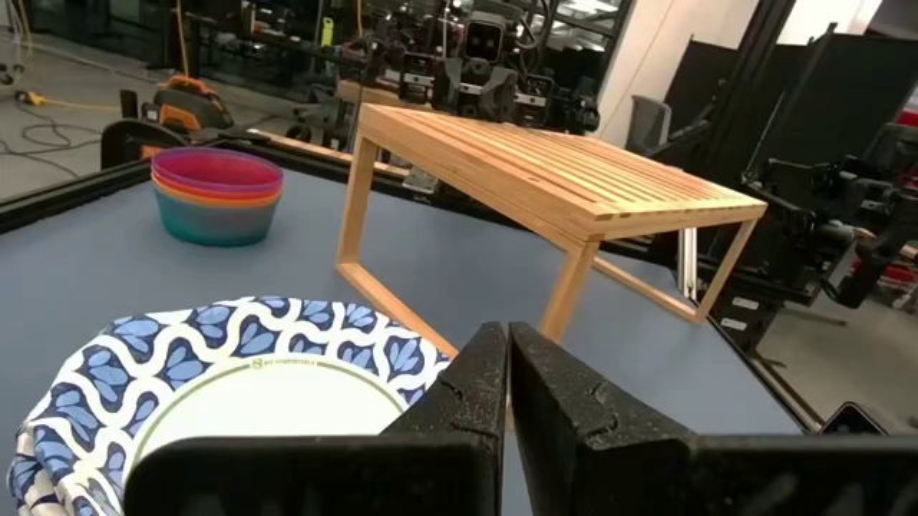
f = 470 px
The gripper's remaining advance to be level with the small teal round bowl at (202,224) is 0.33 m.
Seen from the wrist camera, the small teal round bowl at (202,224) is offset from the fingertips by 0.26 m to the left.
